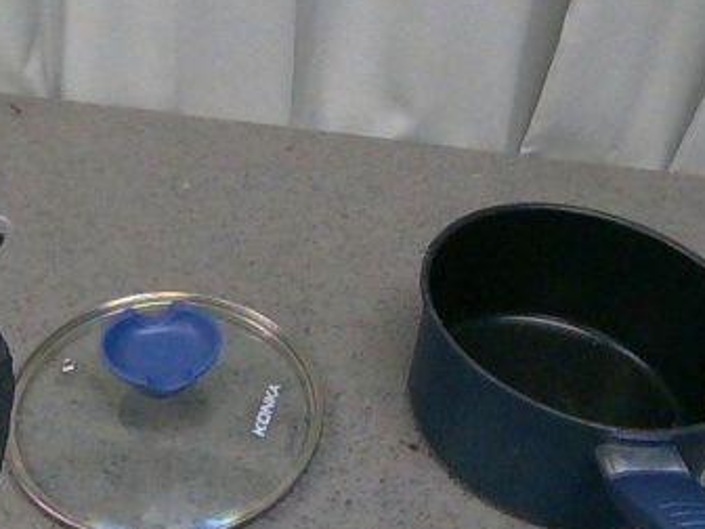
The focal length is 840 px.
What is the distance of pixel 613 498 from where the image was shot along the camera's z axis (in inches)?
14.31

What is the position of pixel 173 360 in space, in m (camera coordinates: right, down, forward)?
(-0.091, 0.048, 0.421)

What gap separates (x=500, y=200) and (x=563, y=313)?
0.153m

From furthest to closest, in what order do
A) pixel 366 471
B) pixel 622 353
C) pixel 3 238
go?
pixel 3 238, pixel 622 353, pixel 366 471

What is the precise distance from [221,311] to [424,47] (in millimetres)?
288

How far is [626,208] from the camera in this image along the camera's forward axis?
67.5 centimetres

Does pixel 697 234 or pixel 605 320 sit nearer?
pixel 605 320

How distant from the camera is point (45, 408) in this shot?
443 mm

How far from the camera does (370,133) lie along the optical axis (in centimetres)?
72.7

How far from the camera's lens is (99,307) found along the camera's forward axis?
49.9 centimetres

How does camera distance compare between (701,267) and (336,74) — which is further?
(336,74)

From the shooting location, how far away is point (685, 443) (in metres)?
0.377

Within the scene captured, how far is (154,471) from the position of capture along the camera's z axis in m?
0.420

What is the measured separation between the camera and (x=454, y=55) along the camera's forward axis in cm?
66.5

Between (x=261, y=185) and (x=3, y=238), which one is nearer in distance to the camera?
(x=3, y=238)

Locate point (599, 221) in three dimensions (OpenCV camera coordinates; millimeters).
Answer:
(140, -25, 494)

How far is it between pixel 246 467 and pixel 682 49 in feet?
1.567

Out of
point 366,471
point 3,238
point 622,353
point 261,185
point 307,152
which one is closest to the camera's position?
point 366,471

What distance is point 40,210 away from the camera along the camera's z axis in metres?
0.589

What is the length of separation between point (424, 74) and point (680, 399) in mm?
323

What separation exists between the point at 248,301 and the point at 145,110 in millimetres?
266

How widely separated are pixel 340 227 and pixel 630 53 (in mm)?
265

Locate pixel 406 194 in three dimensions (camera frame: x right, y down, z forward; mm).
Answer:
(41, -55, 656)
